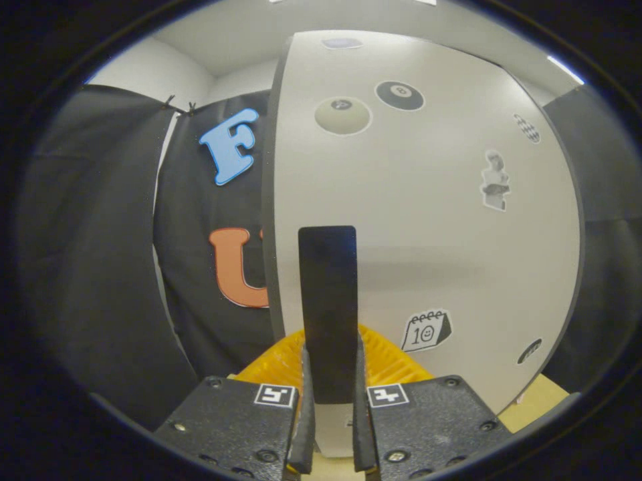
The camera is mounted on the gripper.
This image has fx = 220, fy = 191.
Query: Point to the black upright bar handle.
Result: <328, 294>
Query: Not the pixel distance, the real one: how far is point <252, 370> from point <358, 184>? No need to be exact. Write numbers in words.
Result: fifteen centimetres
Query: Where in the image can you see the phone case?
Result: not in this picture
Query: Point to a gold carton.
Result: no gold carton in view
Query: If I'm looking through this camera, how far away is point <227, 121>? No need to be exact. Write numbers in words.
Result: seventy-six centimetres
